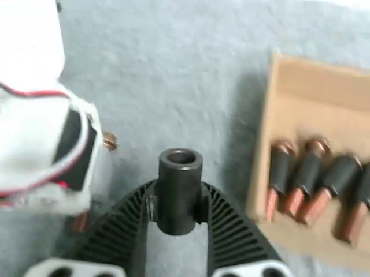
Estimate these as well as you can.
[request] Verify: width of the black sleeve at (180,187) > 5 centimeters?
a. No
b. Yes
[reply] a
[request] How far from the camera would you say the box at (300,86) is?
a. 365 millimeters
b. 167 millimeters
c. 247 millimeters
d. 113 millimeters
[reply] c
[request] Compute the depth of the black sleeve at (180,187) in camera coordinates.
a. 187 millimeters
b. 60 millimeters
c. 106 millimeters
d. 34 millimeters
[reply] c
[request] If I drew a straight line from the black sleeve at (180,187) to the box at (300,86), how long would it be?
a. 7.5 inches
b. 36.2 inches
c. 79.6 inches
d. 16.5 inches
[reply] a
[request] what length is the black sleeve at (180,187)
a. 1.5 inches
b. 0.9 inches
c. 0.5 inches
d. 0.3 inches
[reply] a
